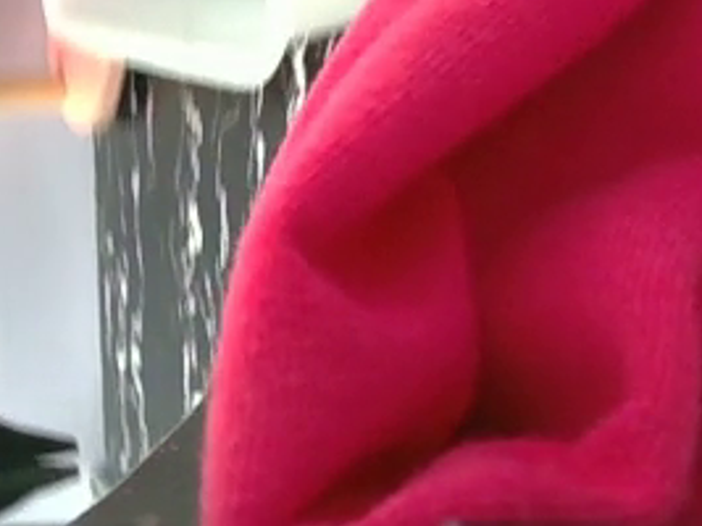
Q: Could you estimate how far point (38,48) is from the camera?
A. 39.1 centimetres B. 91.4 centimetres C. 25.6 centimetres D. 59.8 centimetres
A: B
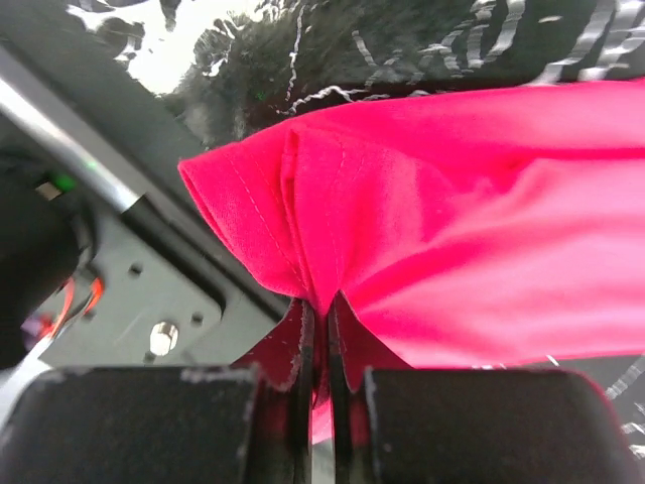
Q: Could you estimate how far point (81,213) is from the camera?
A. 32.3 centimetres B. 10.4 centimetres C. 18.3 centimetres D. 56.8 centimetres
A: C
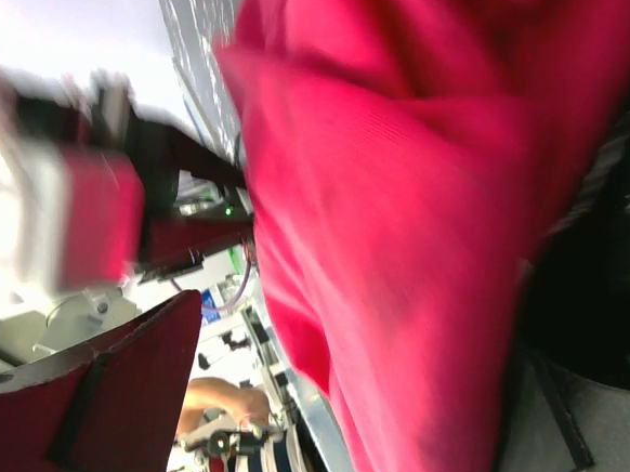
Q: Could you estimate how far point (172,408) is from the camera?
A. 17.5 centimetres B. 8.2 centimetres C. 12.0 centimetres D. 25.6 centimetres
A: C
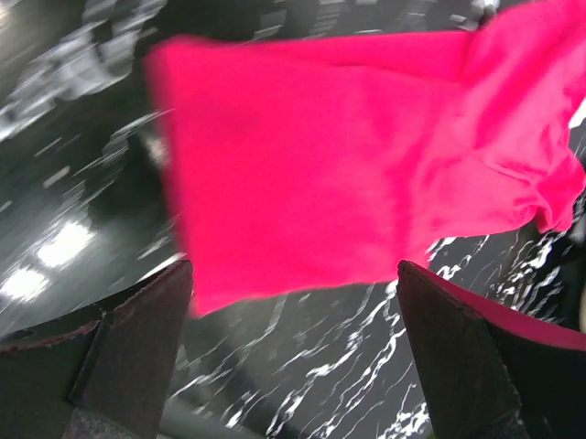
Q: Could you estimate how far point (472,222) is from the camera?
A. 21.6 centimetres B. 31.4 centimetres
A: B
